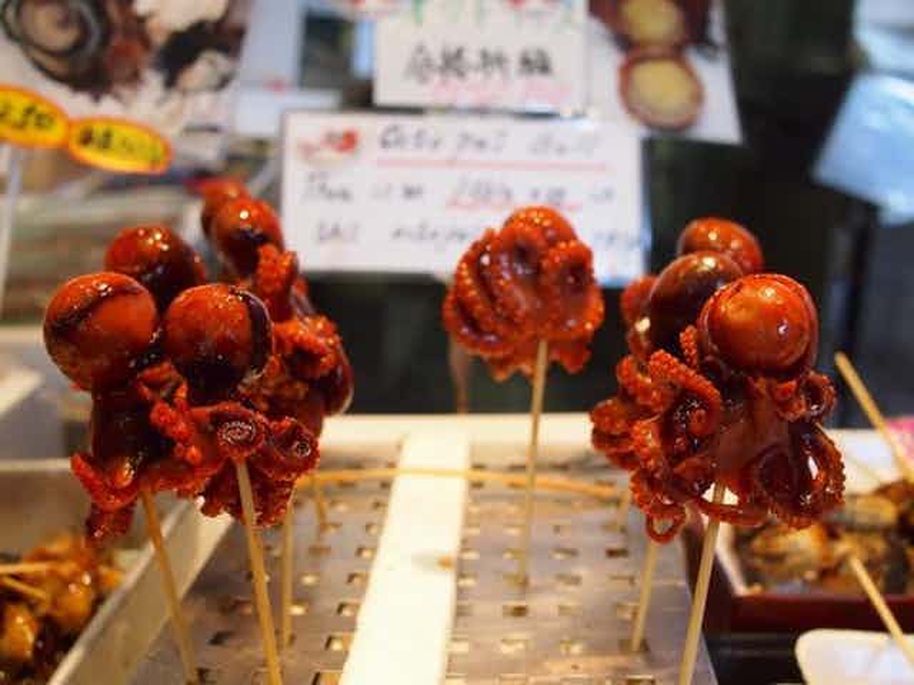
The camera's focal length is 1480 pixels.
Of the wooden skewer located at [470, 477] and the handwritten white sign located at [452, 187], which is a longer way from the camera? handwritten white sign
Which is the bigger of the two objects in reality, the yellow price tag located at [119, 146] or the handwritten white sign located at [452, 187]? handwritten white sign
So how far away from us is the yellow price tag located at [119, 146] in this picture, in cm? 79.5
How long do you think the wooden skewer located at [470, 477] is, in cm? 15.7
